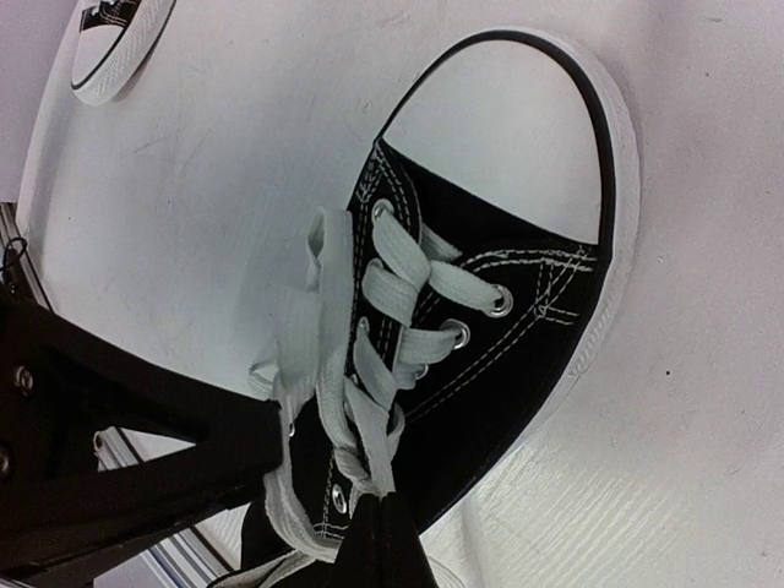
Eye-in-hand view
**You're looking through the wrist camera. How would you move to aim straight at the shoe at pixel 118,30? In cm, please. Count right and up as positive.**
(-18.5, +15.7)

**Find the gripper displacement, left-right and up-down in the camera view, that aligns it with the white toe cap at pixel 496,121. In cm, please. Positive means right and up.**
(+2.7, +8.3)

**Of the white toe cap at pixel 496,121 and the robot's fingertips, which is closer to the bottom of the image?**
the robot's fingertips

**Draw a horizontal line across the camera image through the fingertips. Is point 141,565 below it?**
yes

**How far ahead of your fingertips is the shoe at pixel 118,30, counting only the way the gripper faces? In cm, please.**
21.1

